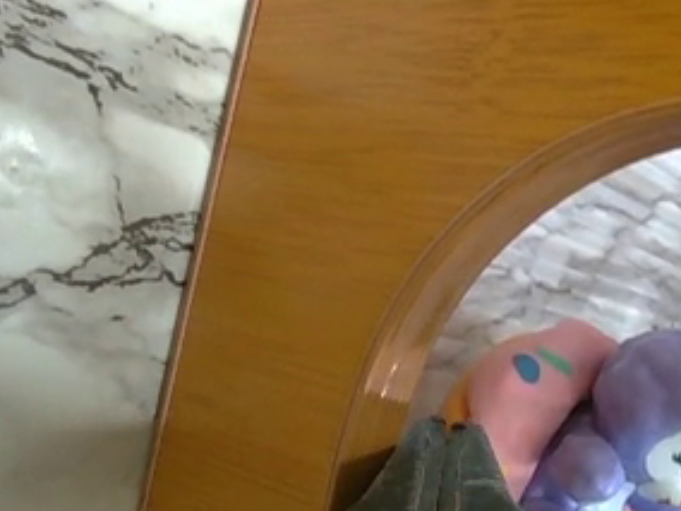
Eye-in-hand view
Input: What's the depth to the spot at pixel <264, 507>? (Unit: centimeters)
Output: Approximately 13.2 cm.
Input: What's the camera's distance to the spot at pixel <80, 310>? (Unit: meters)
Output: I'd estimate 0.142 m.
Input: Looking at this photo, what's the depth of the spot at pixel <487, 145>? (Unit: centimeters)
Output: Roughly 11.5 cm from the viewpoint.
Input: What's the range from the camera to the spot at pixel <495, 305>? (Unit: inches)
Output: It's about 8.2 in away.
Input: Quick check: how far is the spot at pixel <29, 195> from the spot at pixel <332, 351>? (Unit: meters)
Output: Around 0.046 m.
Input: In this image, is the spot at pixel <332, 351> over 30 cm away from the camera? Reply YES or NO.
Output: NO
